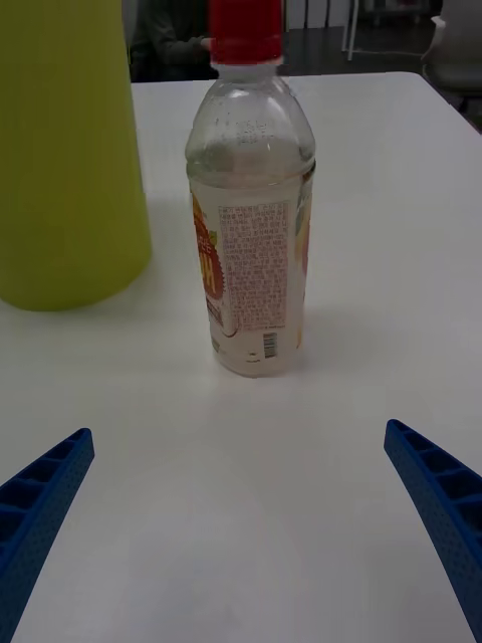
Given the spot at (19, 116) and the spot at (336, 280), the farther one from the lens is the spot at (336, 280).
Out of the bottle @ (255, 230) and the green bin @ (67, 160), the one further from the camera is the green bin.
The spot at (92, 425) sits 256 mm from the camera.
